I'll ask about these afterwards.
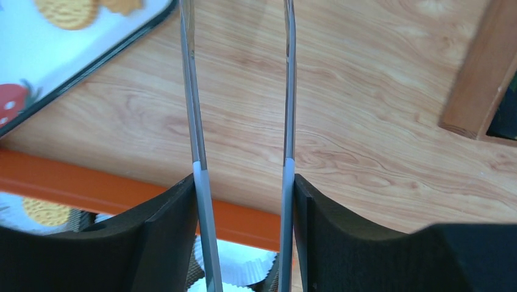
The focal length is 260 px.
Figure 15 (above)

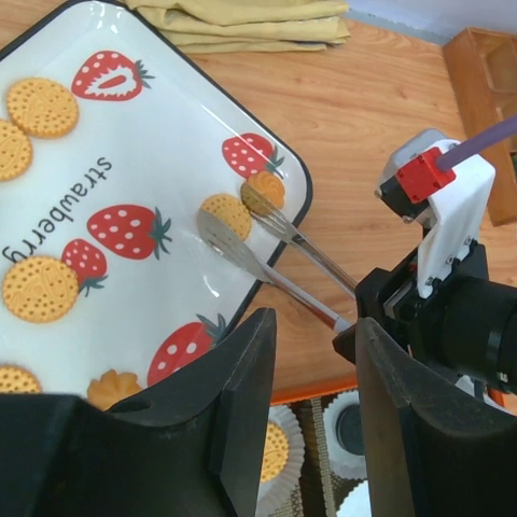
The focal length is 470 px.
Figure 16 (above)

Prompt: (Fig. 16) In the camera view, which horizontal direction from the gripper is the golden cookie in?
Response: left

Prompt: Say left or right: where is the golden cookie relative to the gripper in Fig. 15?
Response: left

